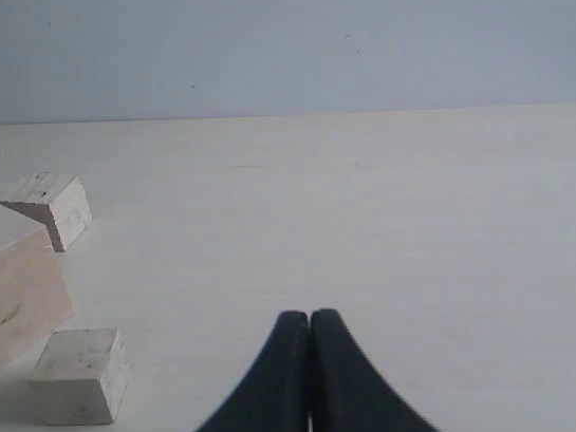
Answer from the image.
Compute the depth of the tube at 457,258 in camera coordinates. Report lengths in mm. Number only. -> Not found
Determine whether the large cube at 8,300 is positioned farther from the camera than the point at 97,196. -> No
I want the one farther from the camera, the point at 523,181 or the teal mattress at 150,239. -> No teal mattress in this image
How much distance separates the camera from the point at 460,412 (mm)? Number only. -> 305
